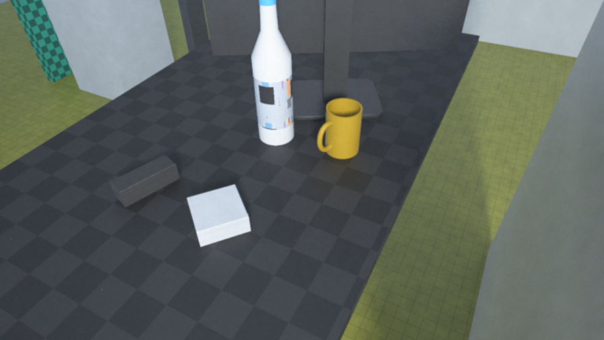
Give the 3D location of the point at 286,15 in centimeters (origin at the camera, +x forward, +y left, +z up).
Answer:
(86.2, 3.3, 32.5)

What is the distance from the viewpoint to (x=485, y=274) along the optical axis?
162.1cm

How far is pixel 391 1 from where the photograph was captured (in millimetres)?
848

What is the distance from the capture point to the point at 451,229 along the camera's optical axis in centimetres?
188.9

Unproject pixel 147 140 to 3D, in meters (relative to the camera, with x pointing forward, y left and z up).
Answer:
(0.891, 0.336, 0.064)

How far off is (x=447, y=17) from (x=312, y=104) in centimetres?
34.8

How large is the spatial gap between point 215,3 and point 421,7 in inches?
16.93

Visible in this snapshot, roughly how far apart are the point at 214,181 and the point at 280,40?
0.293 metres

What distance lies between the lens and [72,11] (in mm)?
2418

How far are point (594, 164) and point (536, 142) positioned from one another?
1.886 meters

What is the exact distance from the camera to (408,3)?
0.852 metres

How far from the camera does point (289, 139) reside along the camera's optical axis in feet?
2.883

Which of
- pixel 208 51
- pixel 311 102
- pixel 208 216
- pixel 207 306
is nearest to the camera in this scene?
pixel 207 306

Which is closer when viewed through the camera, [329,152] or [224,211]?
[224,211]

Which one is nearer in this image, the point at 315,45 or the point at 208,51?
the point at 315,45

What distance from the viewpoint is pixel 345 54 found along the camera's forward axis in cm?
89.6

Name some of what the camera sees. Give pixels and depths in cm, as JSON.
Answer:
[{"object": "box", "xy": [218, 214], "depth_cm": 67.5}, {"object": "block", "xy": [145, 180], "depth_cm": 74.1}, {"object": "bottle", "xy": [272, 79], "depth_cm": 77.0}, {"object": "mug", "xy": [341, 128], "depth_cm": 78.6}]

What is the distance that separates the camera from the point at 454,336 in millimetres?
1504
